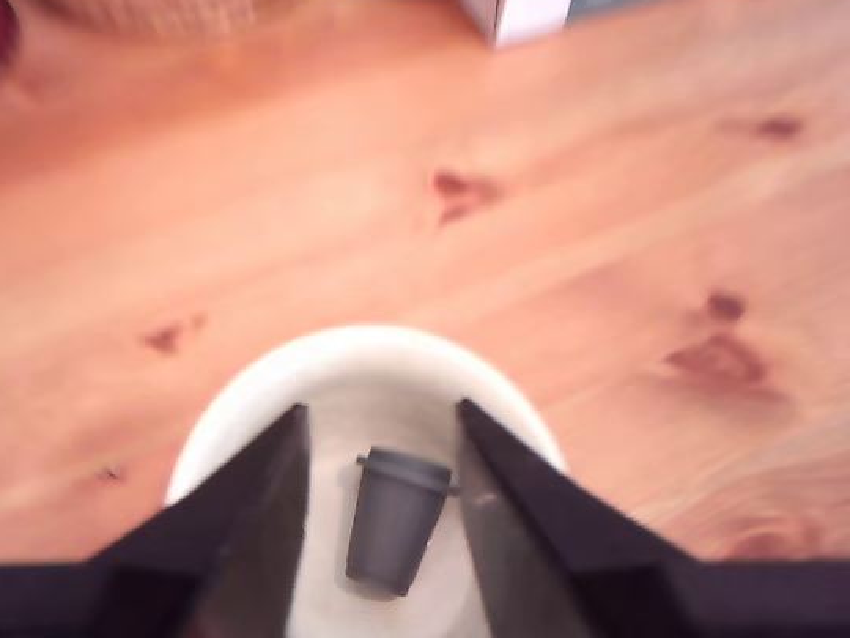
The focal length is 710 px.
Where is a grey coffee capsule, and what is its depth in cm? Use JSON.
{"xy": [397, 520], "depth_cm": 21.3}
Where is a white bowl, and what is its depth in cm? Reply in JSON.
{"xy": [236, 410], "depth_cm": 20.4}
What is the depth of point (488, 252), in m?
0.290
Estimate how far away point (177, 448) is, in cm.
25.6
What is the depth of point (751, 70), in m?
0.336
